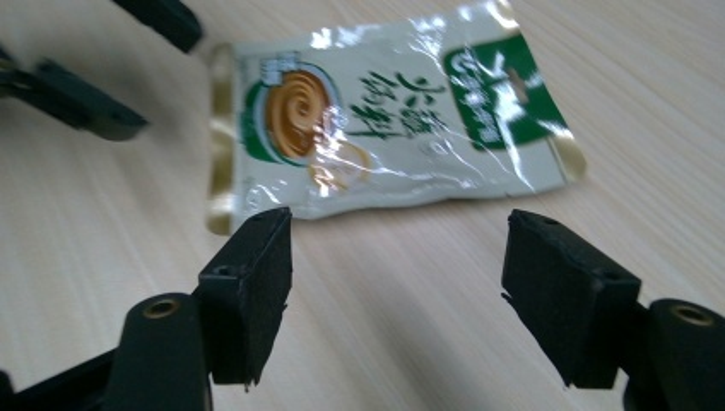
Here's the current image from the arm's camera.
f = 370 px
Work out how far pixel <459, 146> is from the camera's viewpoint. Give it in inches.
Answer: 7.8 in.
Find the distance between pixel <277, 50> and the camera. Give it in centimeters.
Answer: 22.9 cm.
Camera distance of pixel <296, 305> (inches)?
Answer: 6.7 in.
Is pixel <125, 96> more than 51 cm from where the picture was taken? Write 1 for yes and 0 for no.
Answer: 0
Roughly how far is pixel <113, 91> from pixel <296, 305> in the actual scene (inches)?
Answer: 7.0 in.
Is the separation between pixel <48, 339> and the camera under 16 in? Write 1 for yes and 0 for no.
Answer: 1
